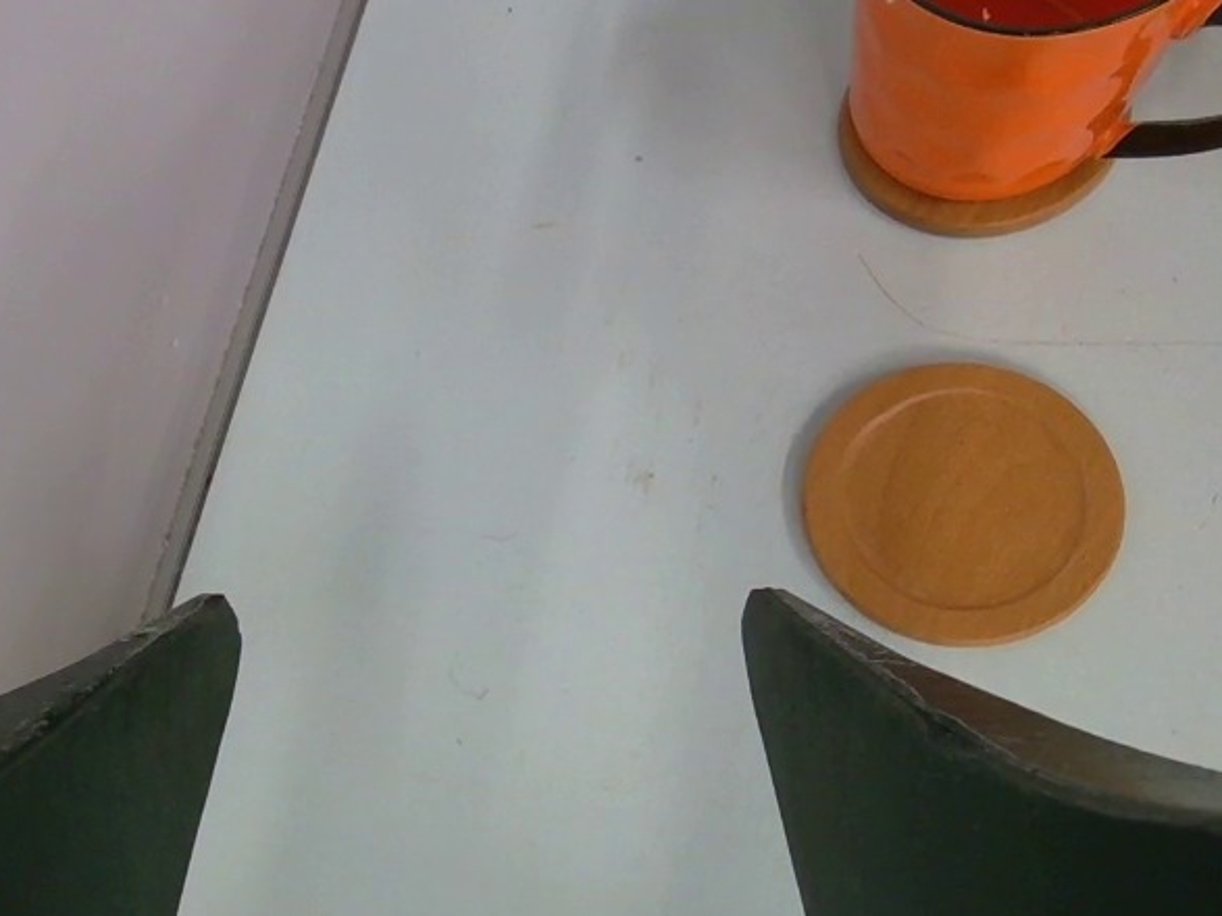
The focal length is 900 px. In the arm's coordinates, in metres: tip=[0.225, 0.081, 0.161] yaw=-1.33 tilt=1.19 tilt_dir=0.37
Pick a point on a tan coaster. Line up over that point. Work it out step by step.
Tan coaster: pixel (964, 498)
Going straight down, the gripper lands at: (635, 694)
Offset right in the image ≈ 0.104 m
Offset up in the image ≈ 0.056 m
Image right, in the arm's axes = (cos(yaw), sin(yaw)) = (cos(-1.33), sin(-1.33)) = (0.238, -0.971)
Image up, in the arm's axes = (-sin(yaw), cos(yaw)) = (0.971, 0.238)
Move = offset right * image right + offset up * image up = 0.104 * (0.238, -0.971) + 0.056 * (0.971, 0.238) = (0.079, -0.088) m
Goal = tip + move = (0.225, 0.081) + (0.079, -0.088) = (0.304, -0.007) m
Distance to move = sqrt(0.079^2 + (-0.088)^2) = 0.118 m
Lined up already (within 0.02 m)? 0.118 >= 0.02, so no
